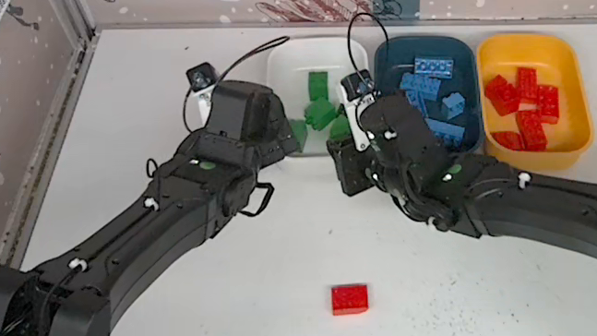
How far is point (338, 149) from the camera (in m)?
0.816
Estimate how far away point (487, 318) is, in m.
0.889
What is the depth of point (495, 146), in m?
0.994
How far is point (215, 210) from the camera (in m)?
0.628
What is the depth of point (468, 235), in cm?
69.2
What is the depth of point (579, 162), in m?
1.019
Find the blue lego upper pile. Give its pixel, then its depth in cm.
(444, 68), 115.2 cm
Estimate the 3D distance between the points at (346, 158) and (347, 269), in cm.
20.6
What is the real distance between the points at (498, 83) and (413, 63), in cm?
14.6
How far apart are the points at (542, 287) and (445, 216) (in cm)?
32.4
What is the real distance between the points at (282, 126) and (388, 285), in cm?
26.7
